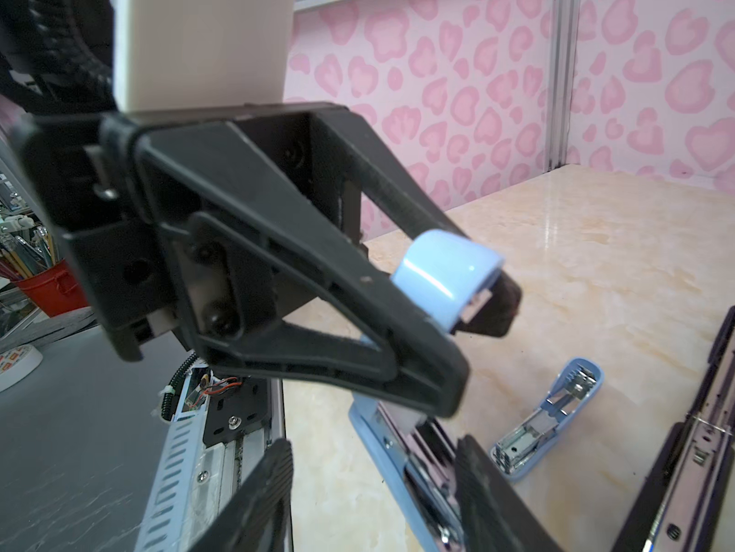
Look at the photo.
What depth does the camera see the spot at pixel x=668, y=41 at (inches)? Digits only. 19.9
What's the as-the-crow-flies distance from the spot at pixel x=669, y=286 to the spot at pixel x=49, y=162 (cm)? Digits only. 50.0
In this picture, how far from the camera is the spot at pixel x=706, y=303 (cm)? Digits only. 31.6
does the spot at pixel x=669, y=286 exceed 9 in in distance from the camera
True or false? True.
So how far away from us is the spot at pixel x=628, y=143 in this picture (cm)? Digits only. 61.1
